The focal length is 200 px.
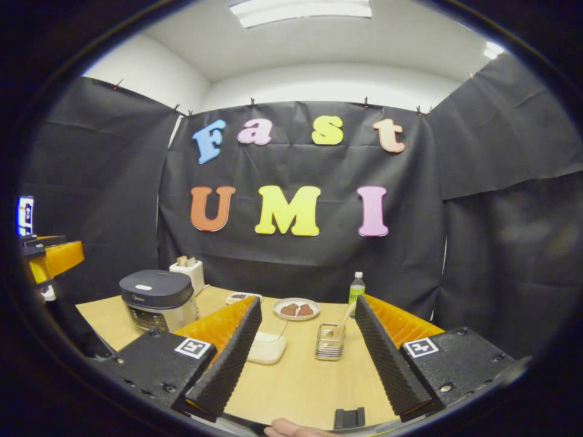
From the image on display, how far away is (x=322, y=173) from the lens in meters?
1.081

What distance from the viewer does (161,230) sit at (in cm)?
109.6

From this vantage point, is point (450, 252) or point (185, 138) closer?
point (450, 252)

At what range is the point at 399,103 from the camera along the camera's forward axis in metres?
1.065

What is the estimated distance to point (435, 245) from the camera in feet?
2.790

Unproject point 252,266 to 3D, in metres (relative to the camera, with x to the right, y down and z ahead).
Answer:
(-0.228, 0.311, 1.066)

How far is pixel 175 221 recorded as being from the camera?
1.099 metres

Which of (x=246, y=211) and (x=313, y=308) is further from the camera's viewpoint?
(x=246, y=211)

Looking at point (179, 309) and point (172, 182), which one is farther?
point (172, 182)

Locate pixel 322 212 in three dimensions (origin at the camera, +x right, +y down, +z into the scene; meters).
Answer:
(0.170, -0.036, 1.046)

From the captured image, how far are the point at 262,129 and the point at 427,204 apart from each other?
1143 mm

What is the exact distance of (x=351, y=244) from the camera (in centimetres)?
97.7

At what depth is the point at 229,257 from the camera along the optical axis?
1083mm

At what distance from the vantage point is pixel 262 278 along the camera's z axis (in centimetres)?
105.1

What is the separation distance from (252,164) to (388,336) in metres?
1.190

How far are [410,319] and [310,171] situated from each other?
1.072 meters

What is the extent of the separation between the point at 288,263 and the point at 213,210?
1.883ft
